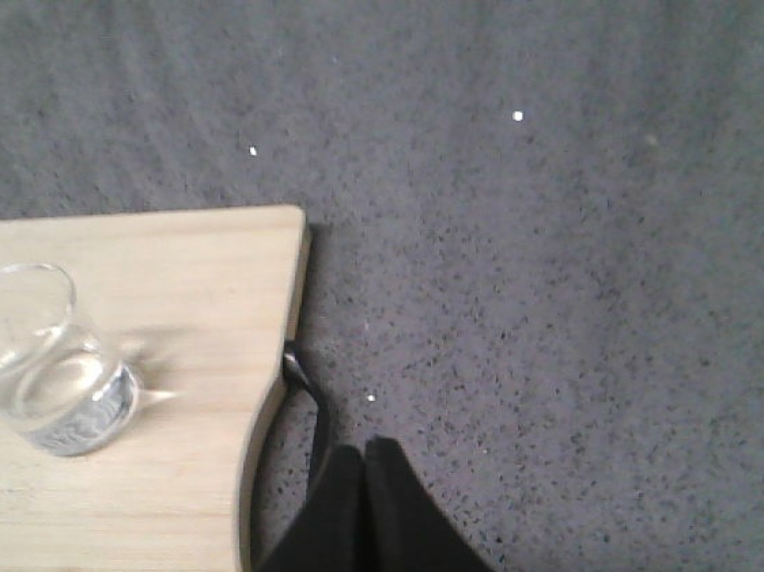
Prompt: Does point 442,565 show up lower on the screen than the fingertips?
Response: Yes.

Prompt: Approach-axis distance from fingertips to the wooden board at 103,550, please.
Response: Ignoring sideways offset, the wooden board at 103,550 is ahead of the fingertips along the gripper's axis by 3.5 inches.

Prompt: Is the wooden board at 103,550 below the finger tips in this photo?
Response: Yes.

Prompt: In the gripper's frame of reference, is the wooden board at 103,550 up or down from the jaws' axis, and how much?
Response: In the gripper frame, the vertical correction needed to align with the wooden board at 103,550 is 3.4 inches down.

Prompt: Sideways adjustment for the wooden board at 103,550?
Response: Measured left/right from the fingertips, the wooden board at 103,550 sits 3.5 inches left.

